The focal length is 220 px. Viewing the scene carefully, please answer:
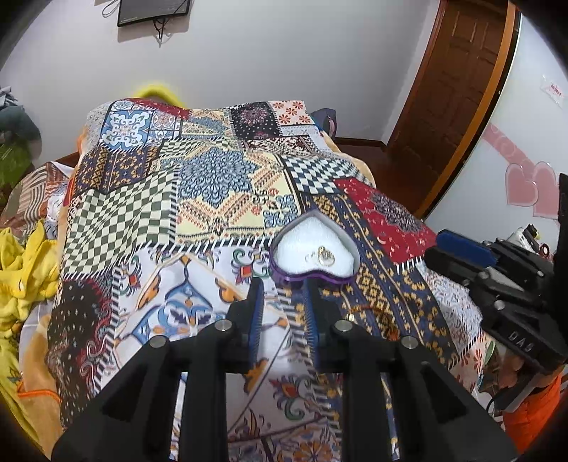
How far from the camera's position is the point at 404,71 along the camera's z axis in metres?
1.38

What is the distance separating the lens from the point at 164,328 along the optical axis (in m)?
0.15

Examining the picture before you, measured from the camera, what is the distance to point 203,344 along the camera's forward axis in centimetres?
6.5

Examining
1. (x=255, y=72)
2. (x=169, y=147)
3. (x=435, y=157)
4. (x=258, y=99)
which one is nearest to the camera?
(x=169, y=147)

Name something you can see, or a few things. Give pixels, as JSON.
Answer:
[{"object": "brown wooden door", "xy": [458, 88]}]

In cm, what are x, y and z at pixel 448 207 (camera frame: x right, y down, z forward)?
(92.8, -12.4, 98.3)

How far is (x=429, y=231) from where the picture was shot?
0.34 meters

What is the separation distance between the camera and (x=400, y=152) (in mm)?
1821

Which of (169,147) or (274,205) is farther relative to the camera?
(169,147)

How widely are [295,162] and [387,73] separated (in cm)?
179.8

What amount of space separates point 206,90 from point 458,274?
56.32 inches

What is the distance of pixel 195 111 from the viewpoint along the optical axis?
2.007 feet

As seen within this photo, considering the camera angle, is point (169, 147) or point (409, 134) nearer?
point (169, 147)

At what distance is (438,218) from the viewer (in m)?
1.06

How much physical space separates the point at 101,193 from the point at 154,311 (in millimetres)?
316

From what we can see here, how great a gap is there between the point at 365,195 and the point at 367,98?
5.553 feet

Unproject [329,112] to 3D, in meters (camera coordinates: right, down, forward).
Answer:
(0.306, -0.786, 1.304)

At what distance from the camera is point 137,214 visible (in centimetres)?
25.3
